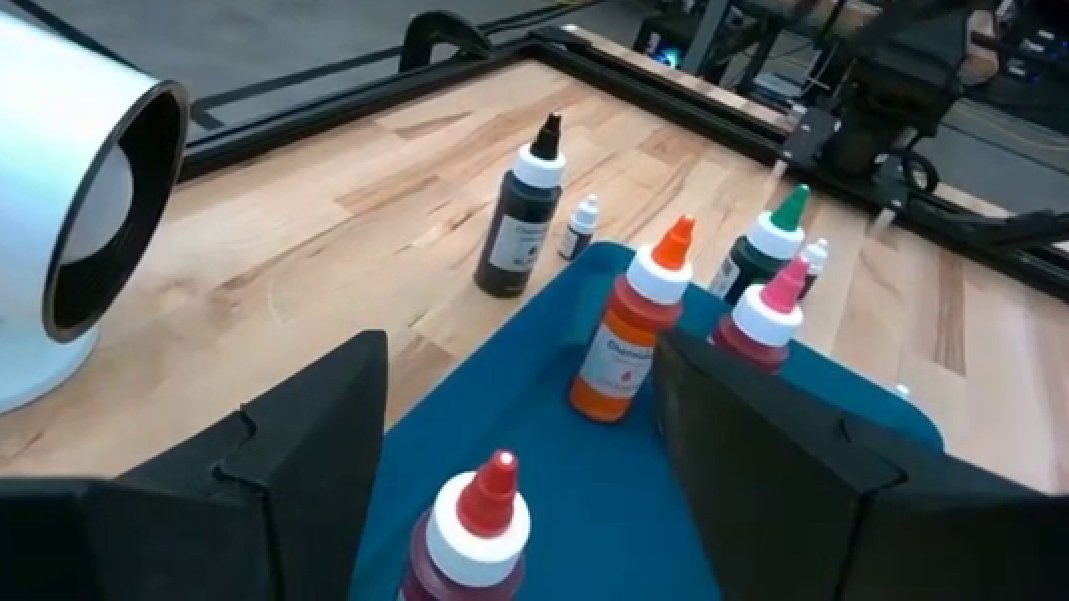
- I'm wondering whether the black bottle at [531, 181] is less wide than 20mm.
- No
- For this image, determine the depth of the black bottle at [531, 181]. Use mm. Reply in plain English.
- Roughly 363mm from the viewpoint.
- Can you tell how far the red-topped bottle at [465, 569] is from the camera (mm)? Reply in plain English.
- Approximately 167mm.
